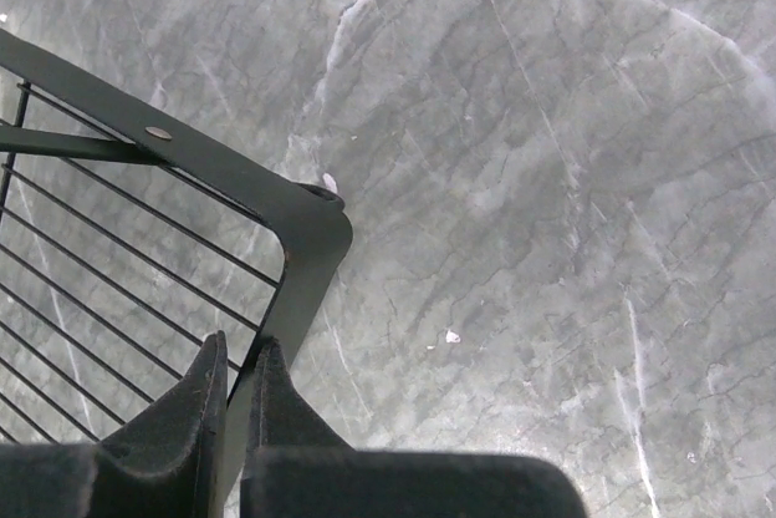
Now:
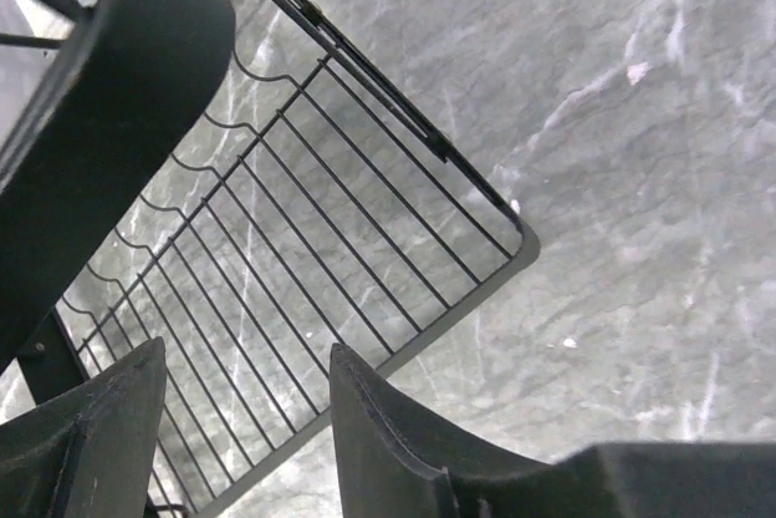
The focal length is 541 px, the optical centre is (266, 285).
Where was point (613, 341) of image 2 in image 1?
[502, 320]
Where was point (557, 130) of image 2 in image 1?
[344, 66]
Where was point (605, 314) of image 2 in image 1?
[480, 288]
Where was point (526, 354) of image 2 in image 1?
[407, 366]
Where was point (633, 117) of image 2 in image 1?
[427, 19]
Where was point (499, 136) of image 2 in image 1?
[280, 97]
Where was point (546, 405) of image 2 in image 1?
[451, 423]
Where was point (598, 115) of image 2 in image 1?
[385, 30]
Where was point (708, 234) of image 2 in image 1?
[567, 146]
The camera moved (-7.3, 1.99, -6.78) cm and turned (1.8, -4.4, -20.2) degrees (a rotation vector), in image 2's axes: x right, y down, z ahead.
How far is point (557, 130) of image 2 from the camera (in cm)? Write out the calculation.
Match in image 1: (344, 66)
Lens distortion: small
Corrected for the turn = (344, 66) rotated by (-1.8, 4.4, 20.2) degrees = (454, 129)
Parallax in x = 454 - 557 = -103 px
Pixels from centre = 454 - 266 = 188 px
Depth = (focal length * move right - pixels from centre * move ahead) / parallax = (541 * (-7.3) - 188 * (-6.78)) / (-103) = (-3949.3 - (-1274.64)) / (-103) = -2674.66 / (-103) = 26.0 cm
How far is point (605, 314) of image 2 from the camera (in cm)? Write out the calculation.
Match in image 1: (480, 288)
Lens distortion: small
Corrected for the turn = (480, 288) rotated by (-1.8, 4.4, 20.2) degrees = (512, 389)
Parallax in x = 512 - 605 = -93 px
Pixels from centre = 512 - 266 = 246 px
Depth = (focal length * move right - pixels from centre * move ahead) / parallax = (541 * (-7.3) - 246 * (-6.78)) / (-93) = (-3949.3 - (-1667.88)) / (-93) = -2281.42 / (-93) = 24.5 cm
